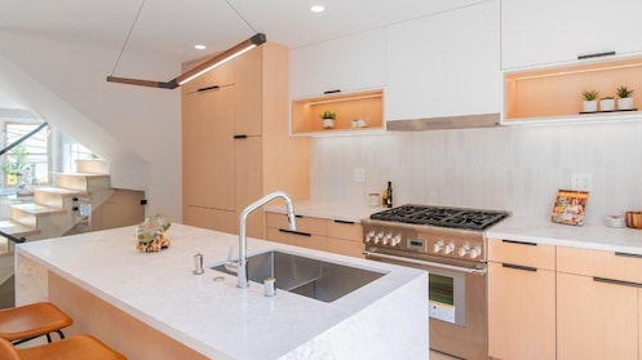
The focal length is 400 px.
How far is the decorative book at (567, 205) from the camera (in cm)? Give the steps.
Edges: (572, 189), (566, 224)
Real size ~ 23.4 cm
Apparent size = sqrt((572 - 566)**2 + (224 - 189)**2) = 36 px
Depth = focal length * real size / apparent size = 400 * 23.4 / 36 = 260.0 cm
